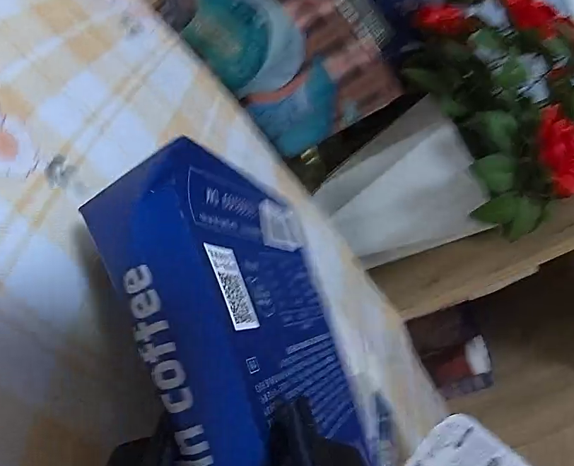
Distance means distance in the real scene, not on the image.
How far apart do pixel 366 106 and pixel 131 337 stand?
306 millimetres

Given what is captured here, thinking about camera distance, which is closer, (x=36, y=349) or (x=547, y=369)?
(x=36, y=349)

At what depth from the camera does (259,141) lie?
36.7 centimetres

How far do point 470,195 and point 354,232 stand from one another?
5.53 inches

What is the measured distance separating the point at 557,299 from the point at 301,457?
94.9cm

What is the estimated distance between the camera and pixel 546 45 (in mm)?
331

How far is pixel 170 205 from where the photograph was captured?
11.4cm

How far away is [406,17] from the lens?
50.8 centimetres

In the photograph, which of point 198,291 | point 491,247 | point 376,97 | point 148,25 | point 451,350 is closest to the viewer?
point 198,291

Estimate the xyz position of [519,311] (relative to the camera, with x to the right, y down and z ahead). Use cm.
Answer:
(52.6, 15.6, 86.7)

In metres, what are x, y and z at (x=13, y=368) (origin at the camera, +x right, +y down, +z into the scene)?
(-0.077, 0.036, 0.101)

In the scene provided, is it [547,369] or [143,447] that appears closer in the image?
[143,447]

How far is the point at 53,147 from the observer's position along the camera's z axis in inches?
6.05

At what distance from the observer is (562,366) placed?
2.351 feet

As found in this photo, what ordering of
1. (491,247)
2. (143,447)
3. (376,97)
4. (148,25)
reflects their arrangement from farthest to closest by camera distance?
(491,247) > (376,97) > (148,25) > (143,447)

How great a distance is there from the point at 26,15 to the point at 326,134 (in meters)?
0.280

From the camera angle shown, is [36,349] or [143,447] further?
[36,349]

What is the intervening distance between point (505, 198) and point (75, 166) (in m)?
0.342

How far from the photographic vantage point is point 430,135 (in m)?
0.438

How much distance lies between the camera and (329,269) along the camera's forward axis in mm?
379

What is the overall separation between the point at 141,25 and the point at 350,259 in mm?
299

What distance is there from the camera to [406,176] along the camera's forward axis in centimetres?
45.2

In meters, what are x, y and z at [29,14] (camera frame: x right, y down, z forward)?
(-0.123, -0.116, 0.171)
